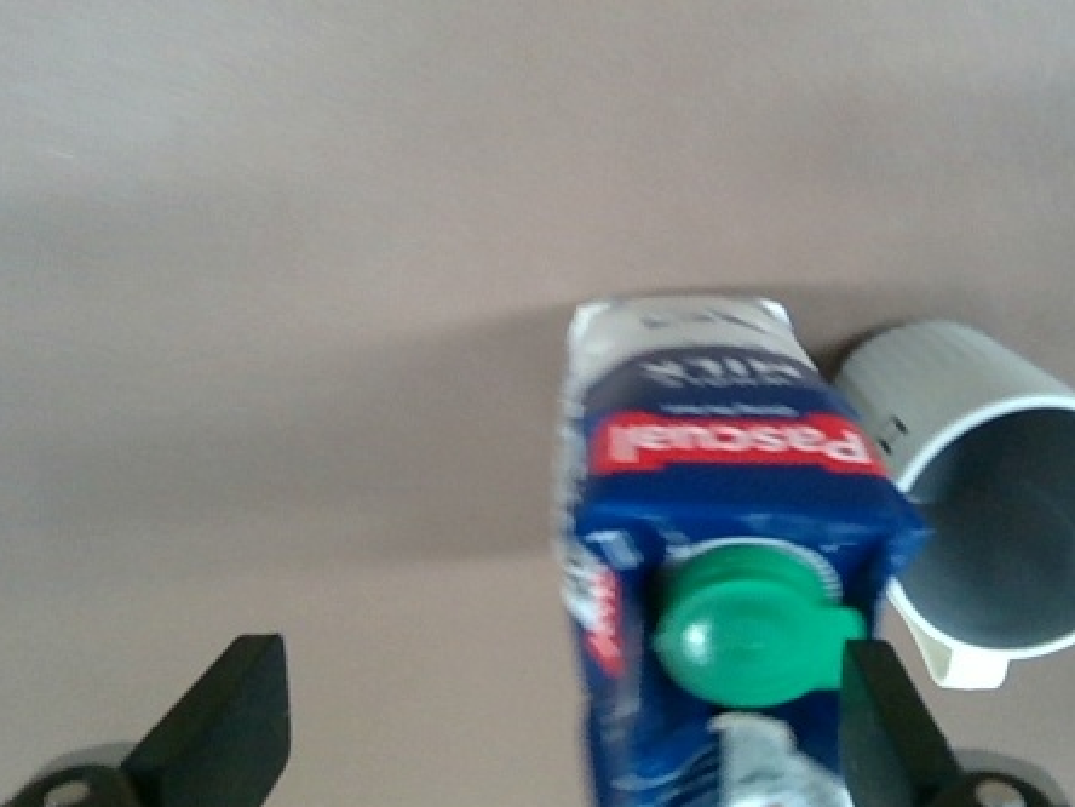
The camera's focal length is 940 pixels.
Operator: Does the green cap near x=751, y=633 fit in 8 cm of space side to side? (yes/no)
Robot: Yes
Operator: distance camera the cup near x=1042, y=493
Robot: 32.3 cm
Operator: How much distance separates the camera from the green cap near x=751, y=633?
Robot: 16.2 cm
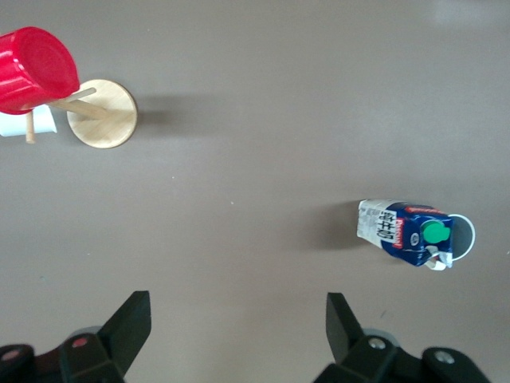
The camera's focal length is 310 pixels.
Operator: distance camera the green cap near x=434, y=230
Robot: 42.5 cm
